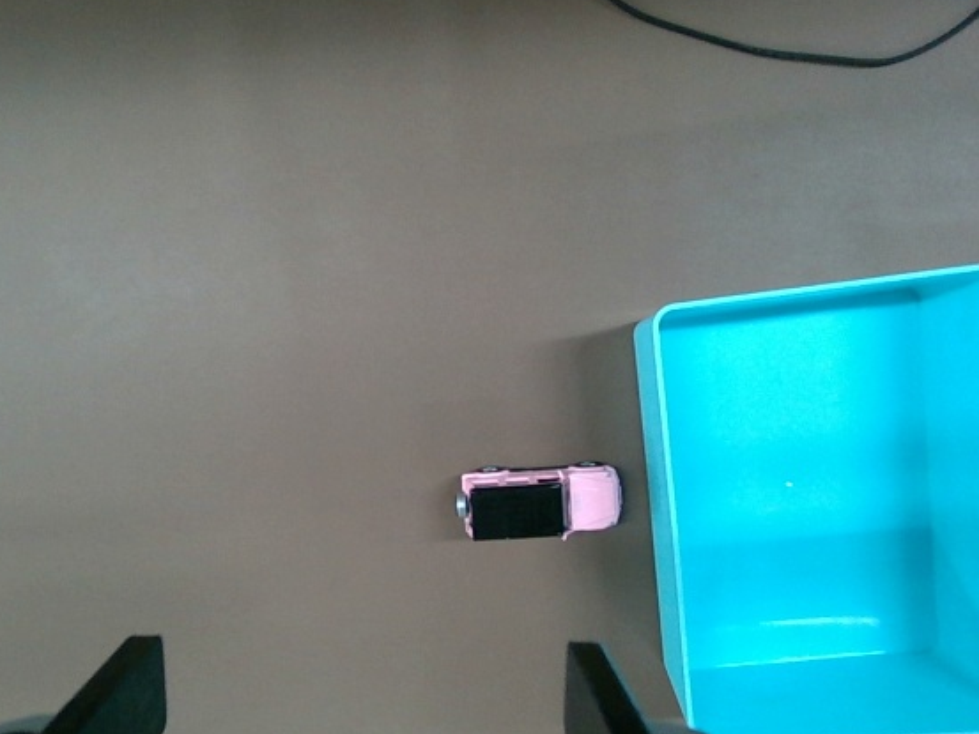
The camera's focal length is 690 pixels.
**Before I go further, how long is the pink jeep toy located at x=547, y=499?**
131 mm

